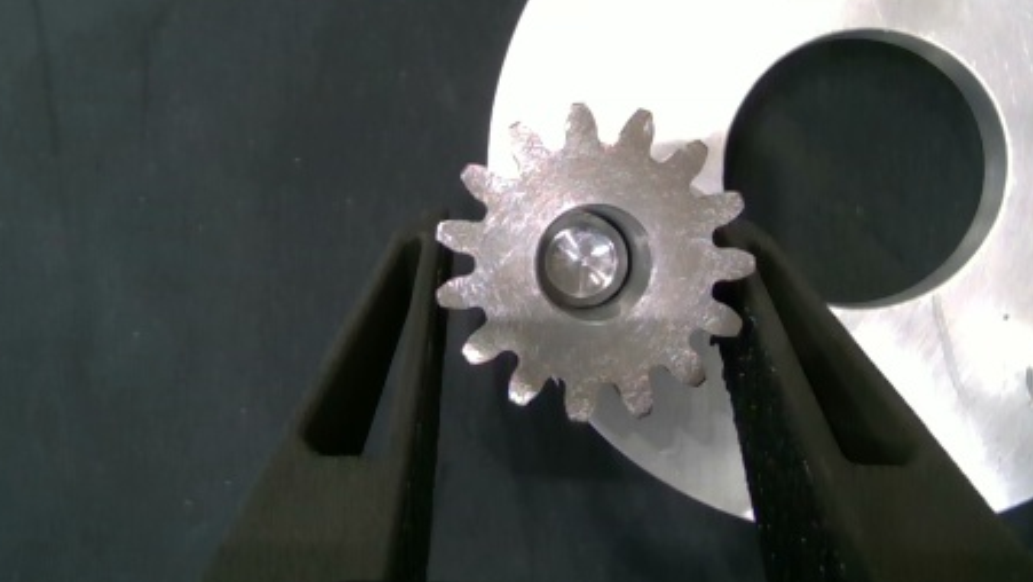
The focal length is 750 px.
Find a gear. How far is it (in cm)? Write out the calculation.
Location: (598, 260)
Edge pixels: (447, 222), (710, 291)
Size in pixels = √((710 − 447)² + (291 − 222)²) = 272 px
True size ≈ 3.7 cm
Distance from the camera = focal length × true size ÷ size in pixels = 750 × 3.7 ÷ 272 = 10.2 cm
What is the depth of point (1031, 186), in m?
0.138
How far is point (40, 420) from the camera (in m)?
0.156
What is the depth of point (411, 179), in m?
0.148
